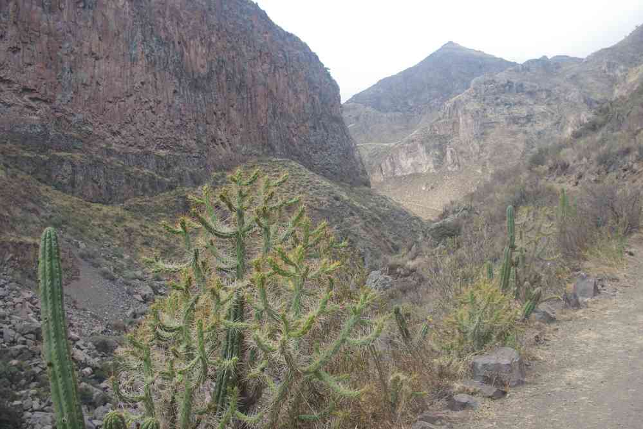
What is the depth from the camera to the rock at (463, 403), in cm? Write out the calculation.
Opposite edges: (447, 403), (476, 401)
True size across the view ~ 24.3 cm
Apparent size = sqrt((476 - 447)**2 + (403 - 401)**2) = 29 px
Focal length ~ 640 px
Distance from the camera = focal length * true size / apparent size = 640 * 24.3 / 29 = 536.3 cm
